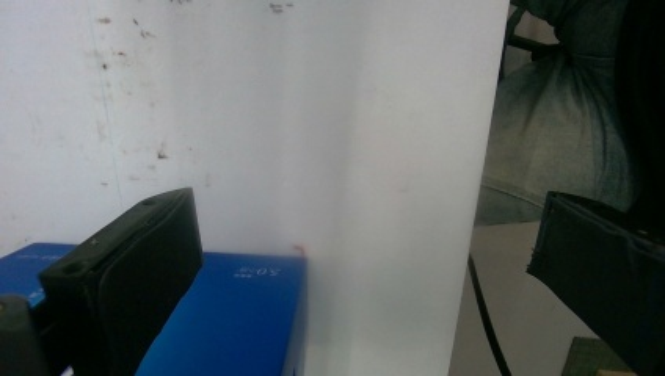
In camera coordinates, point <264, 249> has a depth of 29 cm.
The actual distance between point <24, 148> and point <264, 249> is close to 21 cm.
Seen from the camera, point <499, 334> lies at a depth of 109 cm.
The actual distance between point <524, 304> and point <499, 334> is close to 13 cm.
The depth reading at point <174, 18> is 24 cm.
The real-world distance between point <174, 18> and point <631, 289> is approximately 28 cm.
